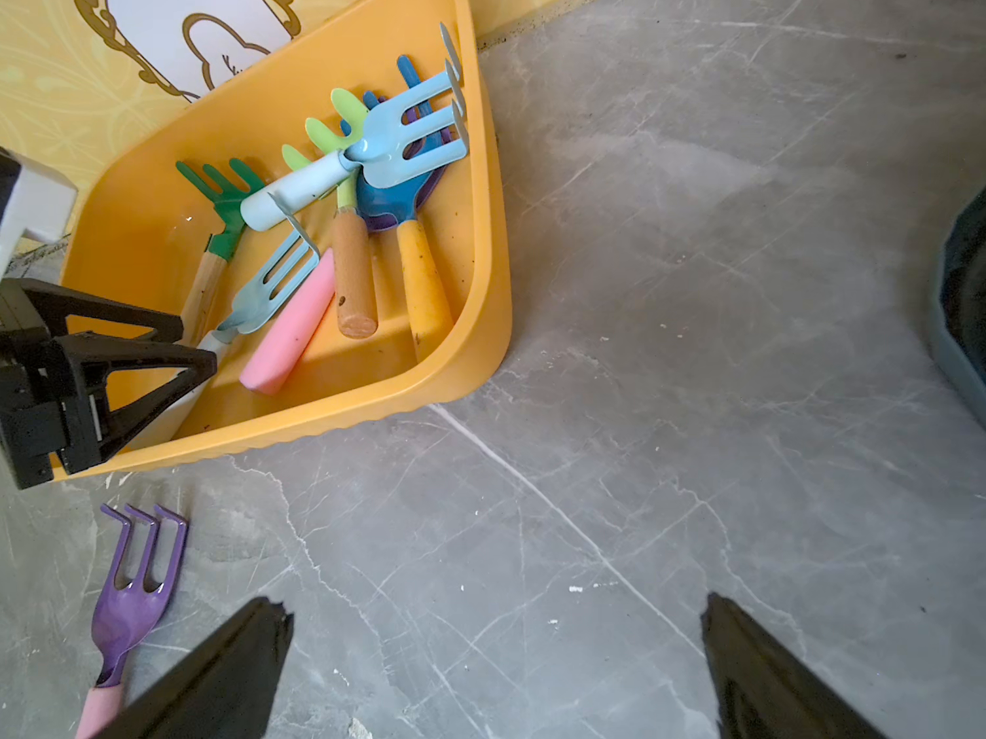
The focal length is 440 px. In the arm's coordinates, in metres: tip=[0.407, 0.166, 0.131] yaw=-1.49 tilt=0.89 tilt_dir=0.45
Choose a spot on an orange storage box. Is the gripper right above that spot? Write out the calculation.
Orange storage box: at (146, 221)
Going straight down, the gripper lands at: (589, 582)
Offset right in the image ≈ -0.352 m
Offset up in the image ≈ 0.255 m
Image right, in the arm's axes = (cos(yaw), sin(yaw)) = (cos(-1.49), sin(-1.49)) = (0.081, -0.997)
Image up, in the arm's axes = (-sin(yaw), cos(yaw)) = (0.997, 0.081)
Move = offset right · image right + offset up · image up = -0.352 · (0.081, -0.997) + 0.255 · (0.997, 0.081) = (0.226, 0.372) m
Goal = tip + move = (0.407, 0.166) + (0.226, 0.372) = (0.633, 0.538) m
Distance to move = √(0.226² + 0.372²) = 0.435 m
Lined up (within 0.02 m)? 0.435 ≥ 0.02, so no
